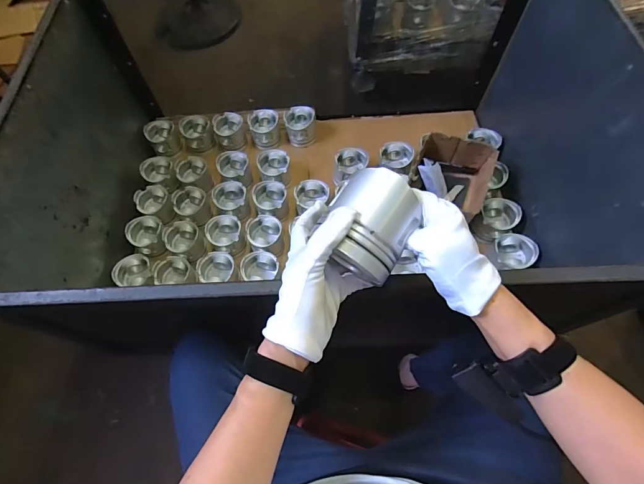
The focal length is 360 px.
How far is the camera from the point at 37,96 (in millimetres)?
667

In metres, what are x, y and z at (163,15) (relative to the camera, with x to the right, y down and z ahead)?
(-0.758, -1.080, 1.671)

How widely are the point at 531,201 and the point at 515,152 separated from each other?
0.506ft

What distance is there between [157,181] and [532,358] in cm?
100.4

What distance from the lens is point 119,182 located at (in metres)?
0.965

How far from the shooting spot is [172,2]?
166.3 cm

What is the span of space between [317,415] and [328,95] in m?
1.248

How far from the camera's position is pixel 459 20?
1199 mm

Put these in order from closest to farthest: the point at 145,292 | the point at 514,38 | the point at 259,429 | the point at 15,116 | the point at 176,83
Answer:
1. the point at 259,429
2. the point at 145,292
3. the point at 15,116
4. the point at 514,38
5. the point at 176,83

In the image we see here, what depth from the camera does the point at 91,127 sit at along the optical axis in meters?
0.848

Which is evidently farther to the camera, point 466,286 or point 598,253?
point 598,253

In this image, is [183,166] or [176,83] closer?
[183,166]

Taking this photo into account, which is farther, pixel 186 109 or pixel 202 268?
pixel 186 109

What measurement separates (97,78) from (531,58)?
106.7 cm

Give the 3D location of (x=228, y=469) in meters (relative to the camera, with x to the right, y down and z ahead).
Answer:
(-0.076, 0.183, 0.281)

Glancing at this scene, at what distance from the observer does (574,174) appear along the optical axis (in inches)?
30.63

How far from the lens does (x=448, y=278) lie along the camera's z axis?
0.336 meters

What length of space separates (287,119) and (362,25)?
398 mm

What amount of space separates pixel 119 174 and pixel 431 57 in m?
1.087

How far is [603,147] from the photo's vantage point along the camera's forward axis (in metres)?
0.703

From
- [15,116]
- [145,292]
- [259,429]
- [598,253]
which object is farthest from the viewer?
[598,253]

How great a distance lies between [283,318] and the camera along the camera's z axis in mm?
323

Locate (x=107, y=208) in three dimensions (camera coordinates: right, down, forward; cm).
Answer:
(-55.1, -8.6, 87.9)
